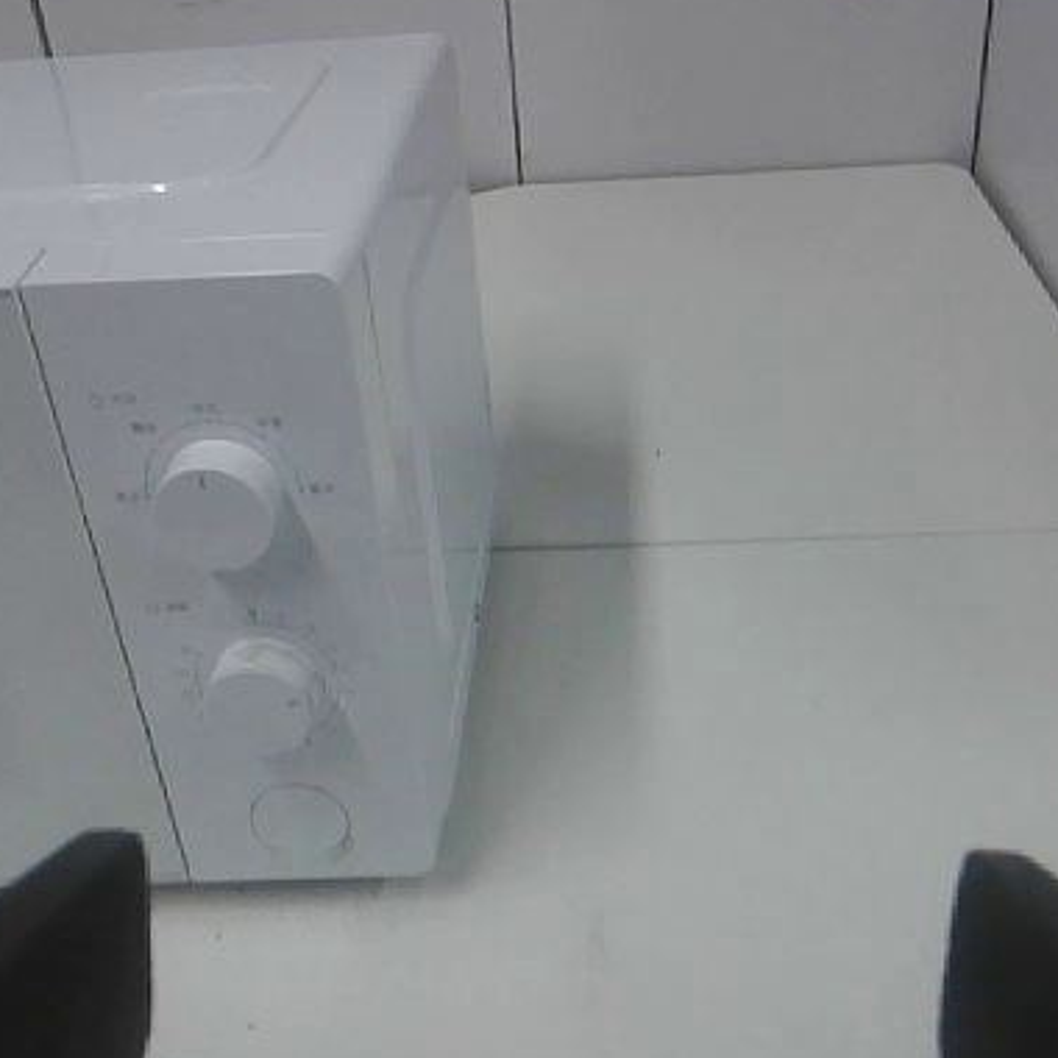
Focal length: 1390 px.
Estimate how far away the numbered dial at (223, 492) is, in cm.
42.4
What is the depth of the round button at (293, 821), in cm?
49.6
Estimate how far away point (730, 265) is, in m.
0.980
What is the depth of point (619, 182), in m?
1.124
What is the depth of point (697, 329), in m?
0.898
